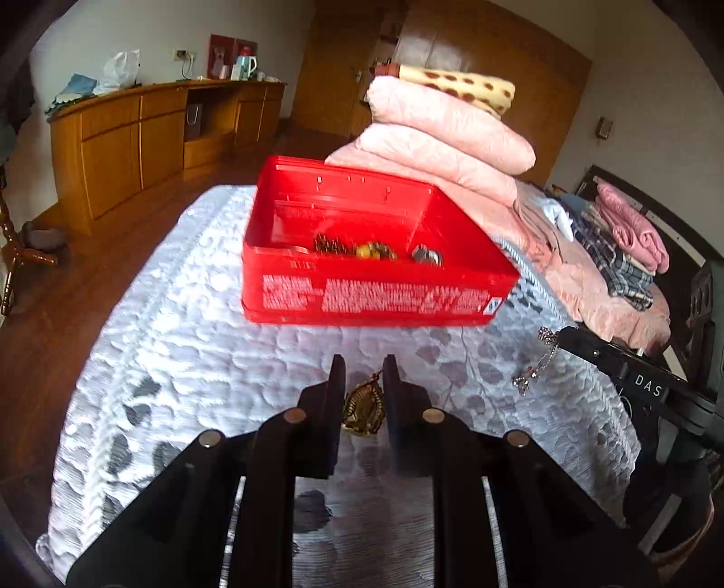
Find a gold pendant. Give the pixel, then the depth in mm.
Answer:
(362,407), 114 mm

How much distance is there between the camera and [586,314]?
846 mm

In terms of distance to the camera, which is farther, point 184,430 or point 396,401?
point 184,430

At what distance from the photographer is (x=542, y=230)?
82.0 cm

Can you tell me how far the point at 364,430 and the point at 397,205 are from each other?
0.359 metres

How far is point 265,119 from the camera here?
2132mm

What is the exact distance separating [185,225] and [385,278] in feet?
0.820

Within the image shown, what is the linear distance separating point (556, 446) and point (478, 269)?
0.690ft

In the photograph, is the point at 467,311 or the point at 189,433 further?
the point at 467,311

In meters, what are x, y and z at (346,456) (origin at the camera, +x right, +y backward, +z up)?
(-0.010, -0.148, -0.096)

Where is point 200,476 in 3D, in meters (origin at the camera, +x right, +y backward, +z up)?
(-0.041, -0.050, -0.045)

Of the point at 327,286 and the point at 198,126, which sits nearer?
the point at 327,286

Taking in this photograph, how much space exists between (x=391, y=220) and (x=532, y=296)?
24.5 centimetres

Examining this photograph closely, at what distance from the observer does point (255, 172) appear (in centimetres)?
171.7

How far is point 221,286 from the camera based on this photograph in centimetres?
22.2

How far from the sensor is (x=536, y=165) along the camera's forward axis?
2.768m

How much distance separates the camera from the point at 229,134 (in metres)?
1.651

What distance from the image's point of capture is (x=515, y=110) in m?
2.421
